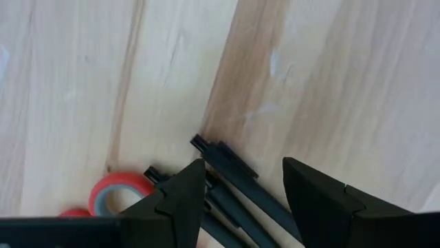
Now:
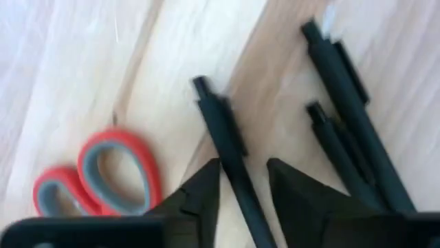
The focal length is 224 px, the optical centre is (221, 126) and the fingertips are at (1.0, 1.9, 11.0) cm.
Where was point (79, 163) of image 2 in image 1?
[90, 204]
